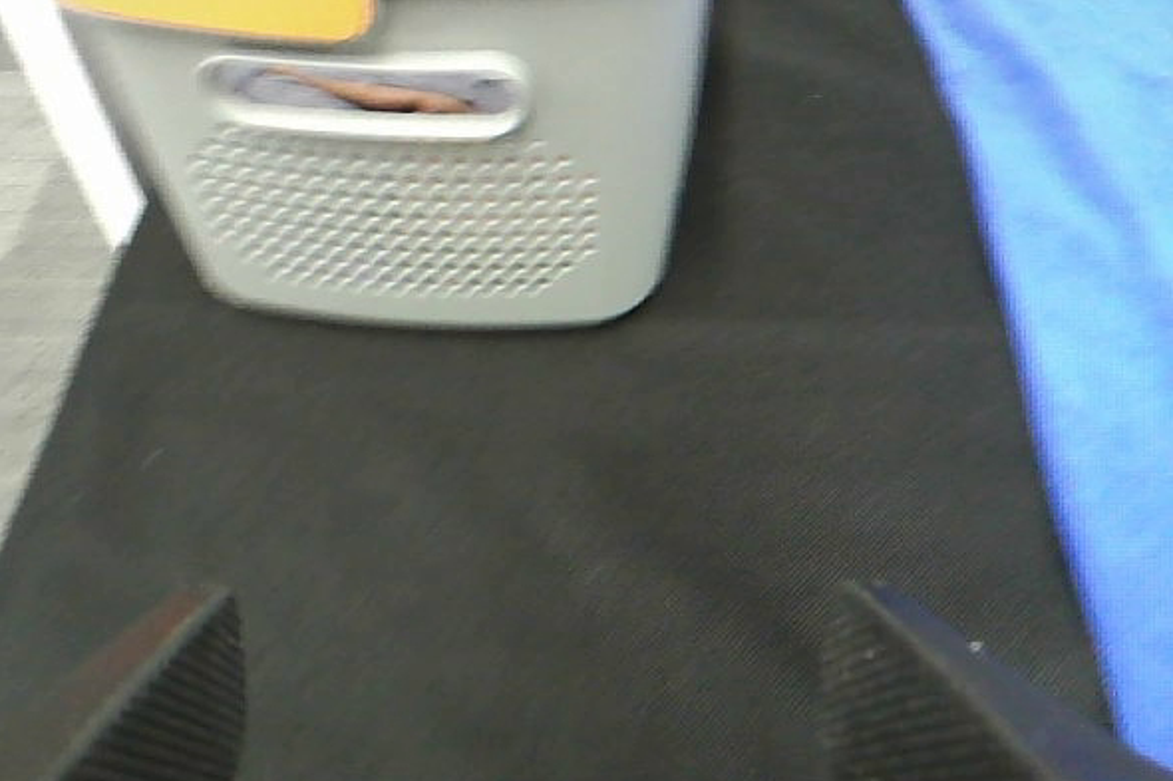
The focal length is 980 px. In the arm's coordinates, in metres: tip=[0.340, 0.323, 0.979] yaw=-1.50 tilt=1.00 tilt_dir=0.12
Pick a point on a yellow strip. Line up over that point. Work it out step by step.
Yellow strip: at (287, 2)
Spot straight below the gripper: below the picture
Offset right in the picture: about -0.085 m
Offset up in the picture: about 0.251 m
Picture right, in the arm's axes = (cos(yaw), sin(yaw)) = (cos(-1.50), sin(-1.50)) = (0.071, -0.997)
Picture up, in the arm's axes = (-sin(yaw), cos(yaw)) = (0.997, 0.071)
Move = offset right * picture right + offset up * picture up = -0.085 * (0.071, -0.997) + 0.251 * (0.997, 0.071) = (0.244, 0.103) m
Target = tip + move = (0.340, 0.323) + (0.244, 0.103) = (0.584, 0.426) m
Distance to move = sqrt(0.244^2 + 0.103^2) = 0.265 m
Lined up before the move (within 0.02 m)? 0.265 >= 0.02, so no
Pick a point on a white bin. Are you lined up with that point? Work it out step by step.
White bin: at (402, 144)
Spot straight below the gripper: below the picture
Offset right in the picture: about -0.058 m
Offset up in the picture: about 0.256 m
Picture right, in the arm's axes = (cos(yaw), sin(yaw)) = (cos(-1.50), sin(-1.50)) = (0.071, -0.997)
Picture up, in the arm's axes = (-sin(yaw), cos(yaw)) = (0.997, 0.071)
Move = offset right * picture right + offset up * picture up = -0.058 * (0.071, -0.997) + 0.256 * (0.997, 0.071) = (0.251, 0.076) m
Target = tip + move = (0.340, 0.323) + (0.251, 0.076) = (0.591, 0.399) m
Distance to move = sqrt(0.251^2 + 0.076^2) = 0.262 m
Lined up (within 0.02 m)? 0.262 >= 0.02, so no
